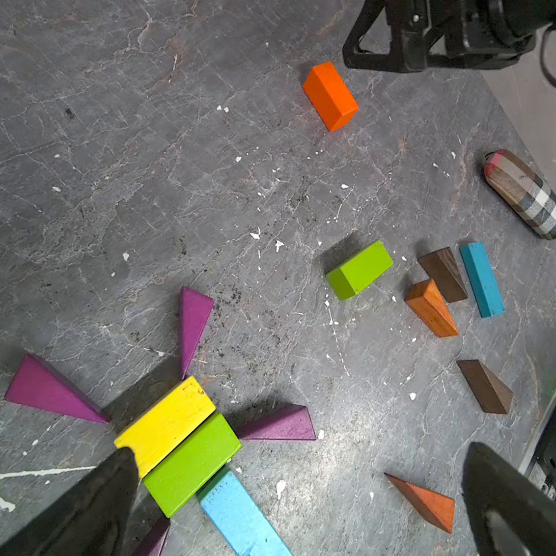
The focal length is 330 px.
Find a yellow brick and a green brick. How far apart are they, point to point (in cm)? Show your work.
Yellow brick: pixel (152, 436), depth ≈ 21.5 cm
Green brick: pixel (175, 480), depth ≈ 21.5 cm
Offset across the image ≈ 3.0 cm
Depth offset = 21.5 - 21.5 = 0.0 cm
Straight-line distance = √(offset across the image² + depth offset²) = √(3.0² + 0.0²) = 3.0 cm
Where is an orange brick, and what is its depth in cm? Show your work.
Pixel: (329, 95)
Edge pixels: (314, 105), (345, 86)
Span in the image = √((345 - 314)² + (105 - 86)²) = 36 px
True span ≈ 3.8 cm
Depth = focal length × true span / span in the image = 330 × 3.8 / 36 = 34.8 cm
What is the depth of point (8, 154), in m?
0.244
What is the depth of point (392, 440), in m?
0.320
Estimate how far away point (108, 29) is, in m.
0.299
